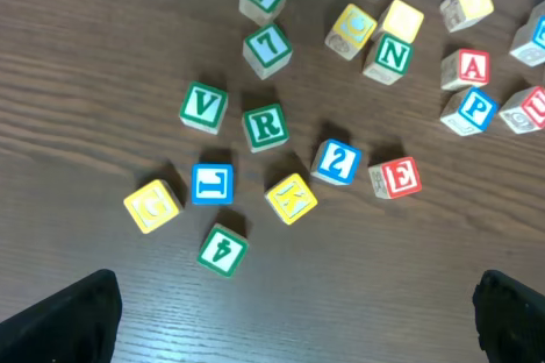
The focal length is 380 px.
Before the grasp: does the blue-edged block at column 213, row 176 fit within a 6 cm grip aperture?

Yes

At what distance from the camera does the blue-edged block at column 213, row 176 appear?

Approx. 29 cm

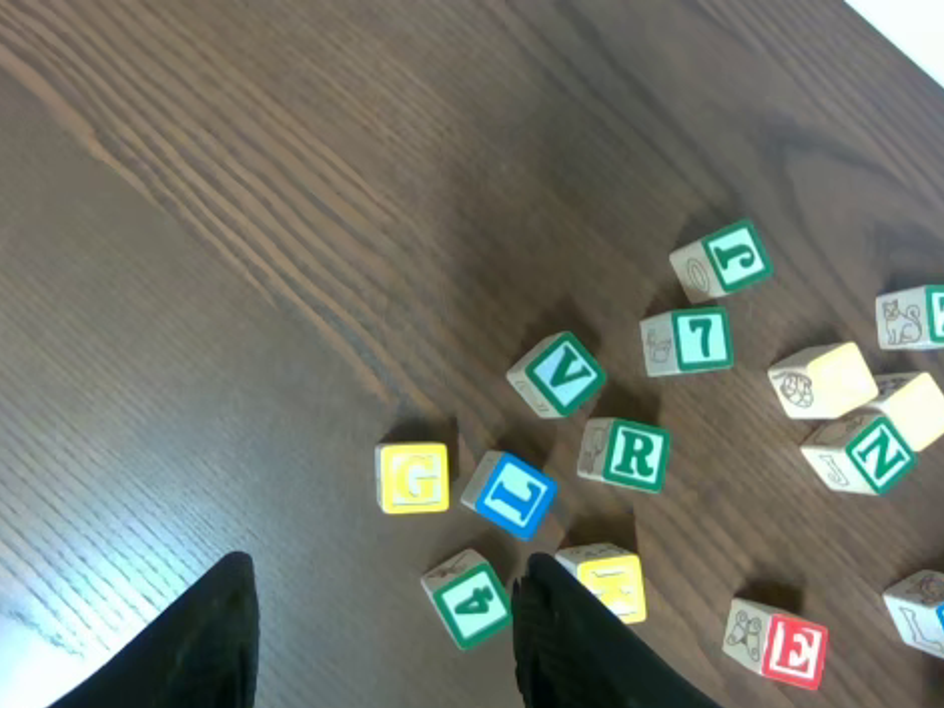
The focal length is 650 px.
Before the grasp: does the yellow cube at column 409, row 462 fit within a 8 cm grip aperture?

Yes

At what distance from the camera does the yellow cube at column 409, row 462 appear?

Approx. 29 cm

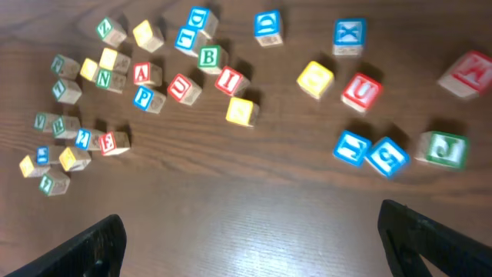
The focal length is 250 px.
At what distance from the camera does the yellow cube at column 315, row 80 appear?

Approx. 28 cm

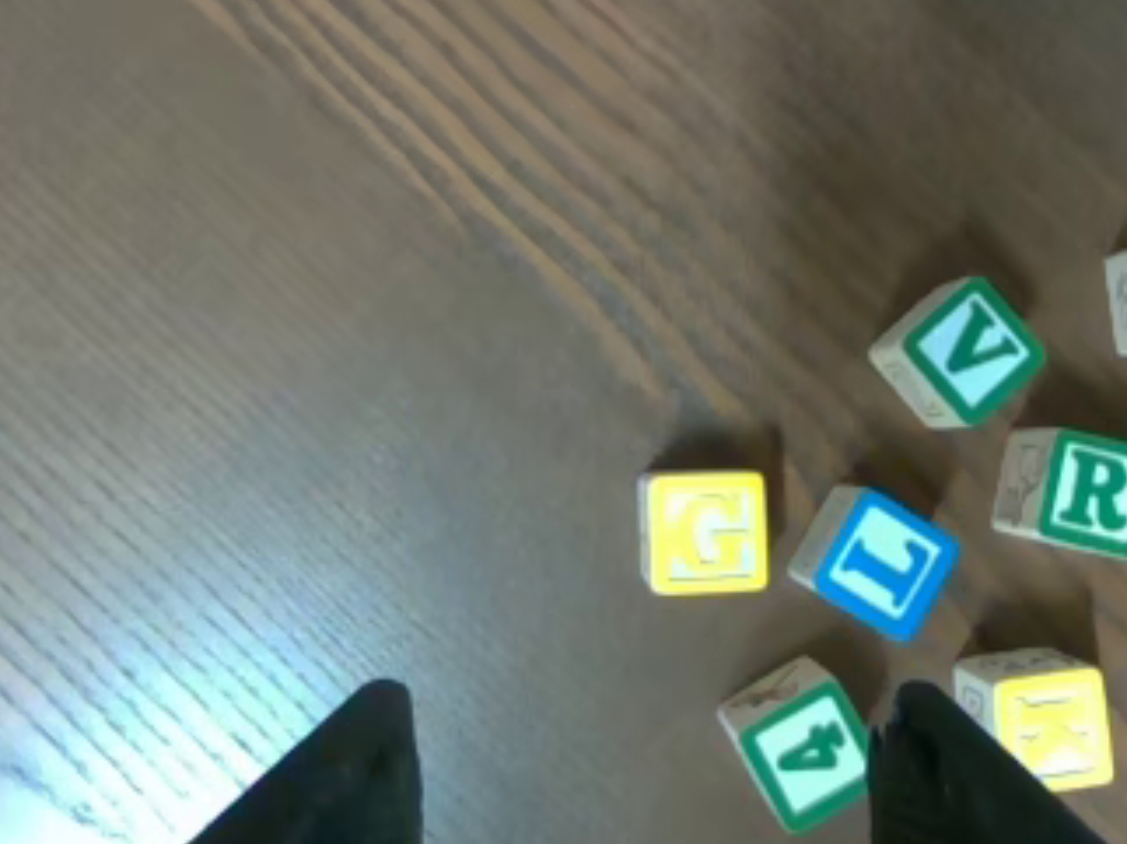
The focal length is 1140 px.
At what distance from the camera does the blue-edged block at column 876, row 558 appear?

Approx. 29 cm

